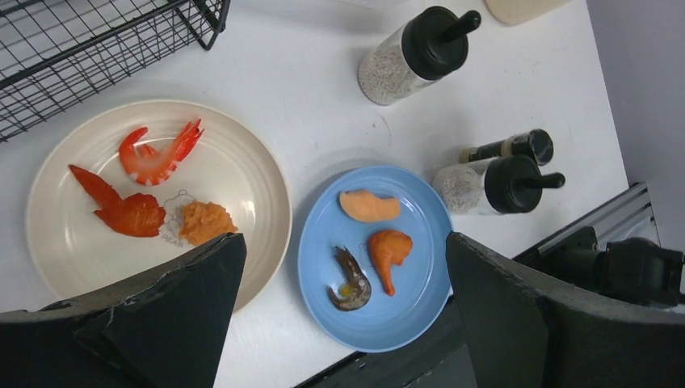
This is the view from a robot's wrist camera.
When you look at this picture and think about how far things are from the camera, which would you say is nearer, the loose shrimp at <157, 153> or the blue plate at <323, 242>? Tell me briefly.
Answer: Should be the loose shrimp.
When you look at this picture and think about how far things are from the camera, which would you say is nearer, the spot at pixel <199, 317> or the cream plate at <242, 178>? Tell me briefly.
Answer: Should be the spot at pixel <199, 317>.
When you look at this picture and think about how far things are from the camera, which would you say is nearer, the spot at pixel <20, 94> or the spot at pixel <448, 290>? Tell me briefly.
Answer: Should be the spot at pixel <20, 94>.
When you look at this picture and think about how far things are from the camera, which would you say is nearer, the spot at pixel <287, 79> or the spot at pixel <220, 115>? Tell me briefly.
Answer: Should be the spot at pixel <220, 115>.
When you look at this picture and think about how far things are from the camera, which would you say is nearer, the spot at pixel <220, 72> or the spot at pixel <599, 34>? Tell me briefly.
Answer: Should be the spot at pixel <220, 72>.
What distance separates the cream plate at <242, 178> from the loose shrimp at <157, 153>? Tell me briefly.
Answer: ~75 mm
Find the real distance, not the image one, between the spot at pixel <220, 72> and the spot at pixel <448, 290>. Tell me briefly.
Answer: About 344 mm apart.
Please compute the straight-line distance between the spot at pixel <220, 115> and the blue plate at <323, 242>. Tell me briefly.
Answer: Roughly 161 mm.
